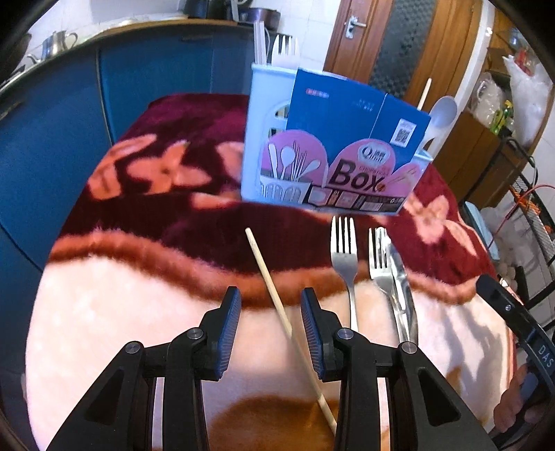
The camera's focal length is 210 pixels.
How far away from the viewer does the spot at x=151, y=369 sit, in mm? Answer: 60
Depth to the spot at x=221, y=130, please. Report lengths in mm. Answer: 262
What's the extra depth of the spot at x=443, y=230 beyond the spot at x=152, y=313, in mm? Answer: 101
Does the spot at x=322, y=181 fall at a range of less than 100 millimetres from the camera? (yes/no) Answer: No
